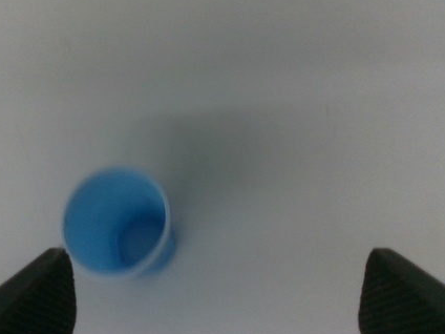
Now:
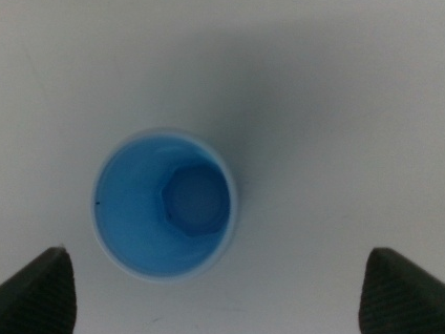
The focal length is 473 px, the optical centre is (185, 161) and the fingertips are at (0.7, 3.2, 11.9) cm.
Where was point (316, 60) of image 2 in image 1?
[236, 137]
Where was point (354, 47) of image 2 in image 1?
[262, 130]
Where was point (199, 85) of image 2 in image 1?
[151, 154]
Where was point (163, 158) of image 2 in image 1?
[120, 202]
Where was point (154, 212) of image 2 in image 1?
[110, 252]
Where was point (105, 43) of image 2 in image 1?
[80, 123]
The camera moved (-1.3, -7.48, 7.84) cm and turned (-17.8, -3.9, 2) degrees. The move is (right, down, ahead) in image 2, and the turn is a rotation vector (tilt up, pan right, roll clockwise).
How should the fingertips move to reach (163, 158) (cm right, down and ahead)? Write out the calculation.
Match in image 1: (120, 202)
Lens distortion: small
Corrected for the turn = (120, 202) rotated by (17.8, 3.9, -2) degrees = (151, 55)
Disparity in y = 55 − 158 = -103 px
Pixels from centre = 55 − 161 = -106 px
Depth = (focal length × move down − pixels from centre × move ahead) / disparity = (473 × (-7.48) − (-106) × 7.84) / (-103) = (-3538.04 − (-831.04)) / (-103) = -2707 / (-103) = 26.3 cm
Right of the camera = (x − centre x) × depth / focal length = (163 − 185) × 26.3 / 473 = -1.2 cm
Down from the camera = (y − centre y) × depth / focal length = (158 − 161) × 26.3 / 473 = -0.2 cm
Offset = (right, down, depth) − fingertips = (-1.2, -0.2, 26.3) − (0.7, 3.2, 11.9) = (-1.9, -3.4, 14.4) cm
Would closing now pinch that exact spot? no
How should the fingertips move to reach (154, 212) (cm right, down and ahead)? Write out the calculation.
Match in image 1: (110, 252)
Lens distortion: small
Corrected for the turn = (110, 252) rotated by (17.8, 3.9, -2) degrees = (144, 105)
Disparity in y = 105 − 212 = -107 px
Pixels from centre = 105 − 161 = -56 px
Depth = (focal length × move down − pixels from centre × move ahead) / disparity = (473 × (-7.48) − (-56) × 7.84) / (-107) = (-3538.04 − (-439.04)) / (-107) = -3099 / (-107) = 29.0 cm
Right of the camera = (x − centre x) × depth / focal length = (154 − 185) × 29.0 / 473 = -1.9 cm
Down from the camera = (y − centre y) × depth / focal length = (212 − 161) × 29.0 / 473 = 3.1 cm
Offset = (right, down, depth) − fingertips = (-1.9, 3.1, 29.0) − (0.7, 3.2, 11.9) = (-2.6, -0.1, 17.1) cm
Would closing now pinch that exact spot? no
